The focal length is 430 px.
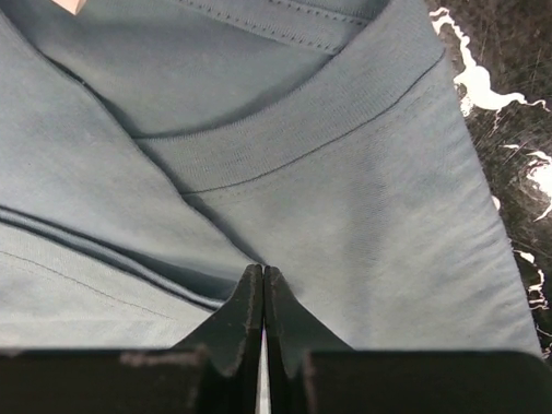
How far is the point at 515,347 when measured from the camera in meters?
0.190

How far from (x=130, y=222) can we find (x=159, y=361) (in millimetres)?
139

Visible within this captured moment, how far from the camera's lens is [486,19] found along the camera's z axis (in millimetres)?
119

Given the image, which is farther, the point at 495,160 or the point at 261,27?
the point at 495,160

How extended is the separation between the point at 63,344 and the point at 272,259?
118mm

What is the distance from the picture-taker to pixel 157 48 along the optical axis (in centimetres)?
12.6

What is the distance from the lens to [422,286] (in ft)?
0.577

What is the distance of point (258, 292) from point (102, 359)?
0.276 feet

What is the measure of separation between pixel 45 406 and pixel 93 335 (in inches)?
7.52

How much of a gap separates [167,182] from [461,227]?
10.6cm

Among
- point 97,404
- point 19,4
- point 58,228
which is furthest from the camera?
point 58,228

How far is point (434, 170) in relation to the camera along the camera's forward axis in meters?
0.142

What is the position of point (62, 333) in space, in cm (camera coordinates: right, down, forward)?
(-10.2, 6.1, 20.1)

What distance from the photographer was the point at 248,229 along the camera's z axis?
16.3 cm

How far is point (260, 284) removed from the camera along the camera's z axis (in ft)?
0.405

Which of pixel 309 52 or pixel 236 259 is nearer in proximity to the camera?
pixel 309 52

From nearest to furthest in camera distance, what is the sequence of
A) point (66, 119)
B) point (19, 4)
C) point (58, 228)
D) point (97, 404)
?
1. point (97, 404)
2. point (19, 4)
3. point (66, 119)
4. point (58, 228)

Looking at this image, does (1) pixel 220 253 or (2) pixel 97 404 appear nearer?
(2) pixel 97 404

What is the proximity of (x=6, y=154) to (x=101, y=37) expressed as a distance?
2.34 inches

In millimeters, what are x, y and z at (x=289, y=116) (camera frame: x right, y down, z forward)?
(4, -28, 135)

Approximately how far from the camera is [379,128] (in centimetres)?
13.7

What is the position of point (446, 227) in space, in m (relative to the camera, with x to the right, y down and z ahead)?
(0.062, 0.008, 0.155)

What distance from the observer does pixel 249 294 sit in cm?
11.3
